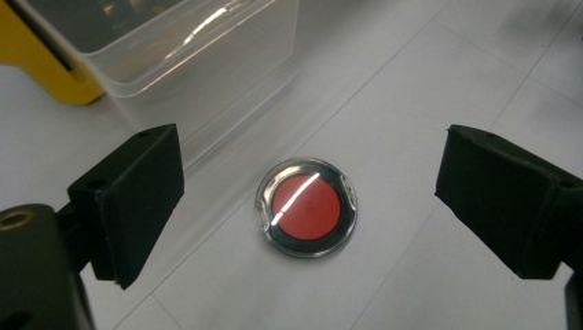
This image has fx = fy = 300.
- the red disc grasp width: 4.1 centimetres
- the red disc z-depth: 18.3 centimetres
